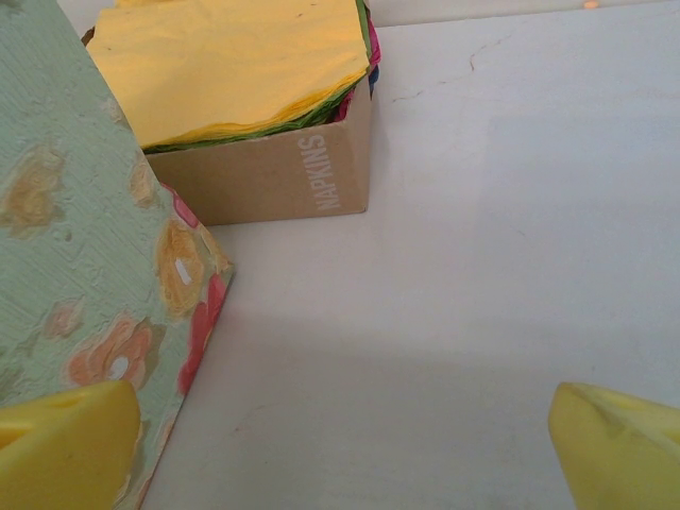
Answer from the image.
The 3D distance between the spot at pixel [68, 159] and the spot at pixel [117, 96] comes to 17.1 cm.
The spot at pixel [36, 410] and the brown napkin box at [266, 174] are 15.1 cm apart.
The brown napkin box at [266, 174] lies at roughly 20.9 cm from the camera.
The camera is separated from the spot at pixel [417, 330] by 17.8 cm.
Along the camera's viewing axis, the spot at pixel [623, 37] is 30.1 cm out.
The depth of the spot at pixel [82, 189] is 11.2 cm.
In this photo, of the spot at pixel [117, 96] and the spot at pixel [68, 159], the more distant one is the spot at pixel [117, 96].
